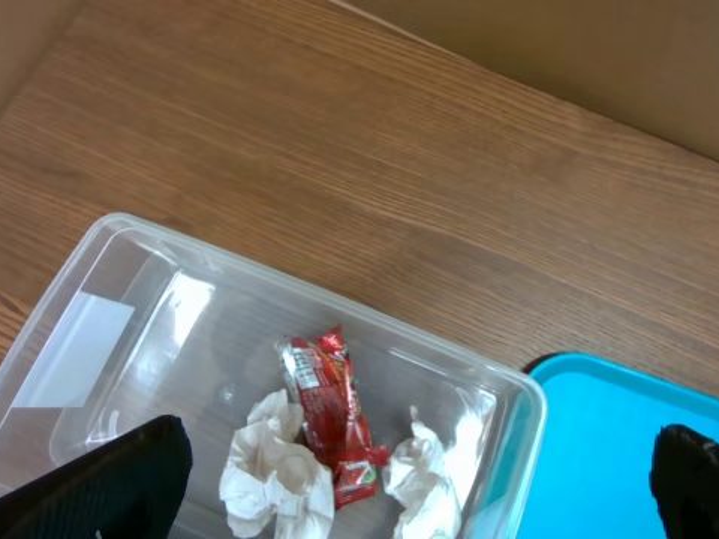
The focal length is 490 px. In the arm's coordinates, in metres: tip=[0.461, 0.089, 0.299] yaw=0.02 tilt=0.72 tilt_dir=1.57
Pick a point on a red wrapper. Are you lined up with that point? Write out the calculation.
Red wrapper: pixel (334, 412)
Where the gripper would land if it went straight down: (411, 411)
Offset right in the picture ≈ -0.056 m
Offset up in the picture ≈ 0.000 m
Picture right, in the arm's axes = (cos(yaw), sin(yaw)) = (cos(0.02), sin(0.02)) = (1.000, 0.020)
Picture up, in the arm's axes = (-sin(yaw), cos(yaw)) = (-0.020, 1.000)
Move = offset right × picture right + offset up × picture up = -0.056 × (1.000, 0.020) + 0.000 × (-0.020, 1.000) = (-0.056, -0.001) m
Target = tip + move = (0.461, 0.089) + (-0.056, -0.001) = (0.405, 0.088) m
Length of the move = √((-0.056)² + (-0.001)²) = 0.056 m
Lined up (within 0.02 m)? 0.056 ≥ 0.02, so no
